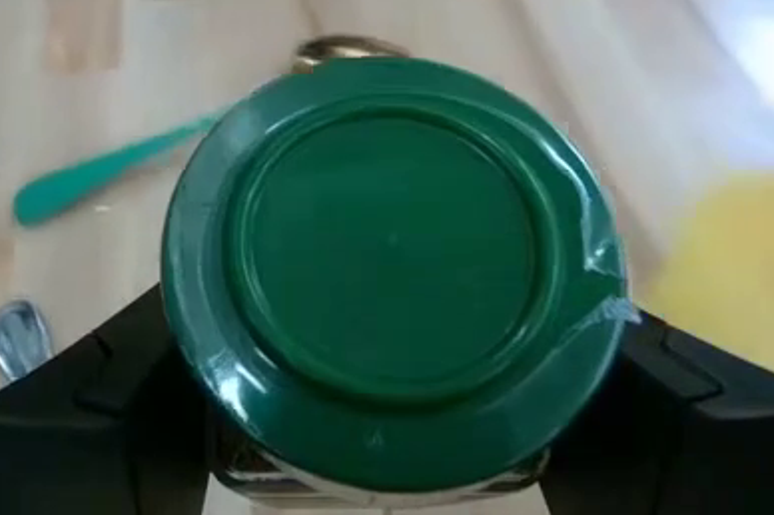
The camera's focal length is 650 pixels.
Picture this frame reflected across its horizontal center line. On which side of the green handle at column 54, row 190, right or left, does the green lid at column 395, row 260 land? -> Right.
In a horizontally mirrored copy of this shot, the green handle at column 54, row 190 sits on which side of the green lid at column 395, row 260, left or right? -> Right.
